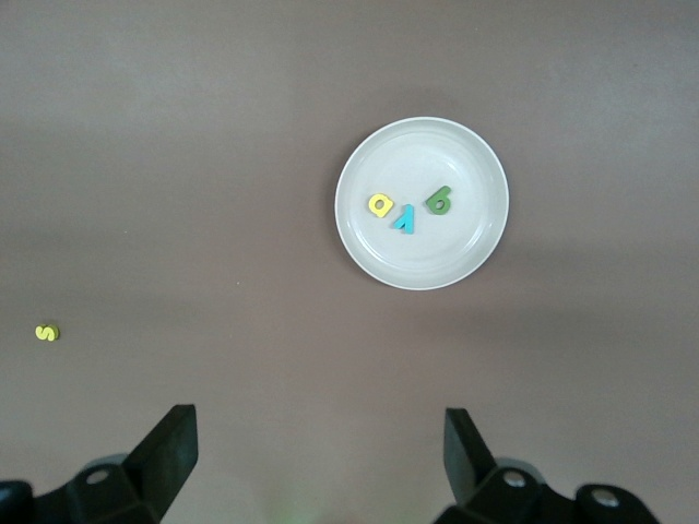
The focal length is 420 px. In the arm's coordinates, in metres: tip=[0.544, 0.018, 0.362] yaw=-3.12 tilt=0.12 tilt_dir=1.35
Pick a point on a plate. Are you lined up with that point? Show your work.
Plate: pixel (418, 237)
Spot straight below the gripper: (348, 246)
Offset right in the picture ≈ 0.084 m
Offset up in the picture ≈ 0.007 m
Picture right, in the arm's axes = (cos(yaw), sin(yaw)) = (cos(-3.12), sin(-3.12)) = (-1.000, -0.022)
Picture up, in the arm's axes = (-sin(yaw), cos(yaw)) = (0.022, -1.000)
Move = offset right · picture right + offset up · picture up = 0.084 · (-1.000, -0.022) + 0.007 · (0.022, -1.000) = (-0.084, -0.009) m
Goal = tip + move = (0.544, 0.018) + (-0.084, -0.009) = (0.460, 0.009) m
Distance to move = √((-0.084)² + (-0.009)²) = 0.084 m
Lined up (within 0.02 m)? 0.084 ≥ 0.02, so no
